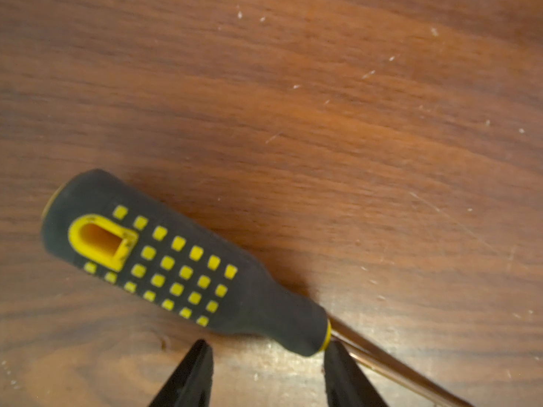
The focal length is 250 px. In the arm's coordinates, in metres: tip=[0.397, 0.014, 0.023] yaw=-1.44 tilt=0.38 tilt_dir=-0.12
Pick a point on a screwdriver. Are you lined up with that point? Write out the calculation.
Screwdriver: at (109, 228)
Going straight down, the gripper lands at: (263, 333)
Gap right in the picture ≈ -0.040 m
Gap up in the picture ≈ 0.048 m
Picture right, in the arm's axes = (cos(yaw), sin(yaw)) = (cos(-1.44), sin(-1.44)) = (0.130, -0.991)
Picture up, in the arm's axes = (-sin(yaw), cos(yaw)) = (0.991, 0.130)
Move = gap right × picture right + gap up × picture up = -0.040 × (0.130, -0.991) + 0.048 × (0.991, 0.130) = (0.042, 0.046) m
Goal = tip + move = (0.397, 0.014) + (0.042, 0.046) = (0.439, 0.060) m
Distance to move = √(0.042² + 0.046²) = 0.062 m
Lined up (within 0.02 m)? 0.062 ≥ 0.02, so no
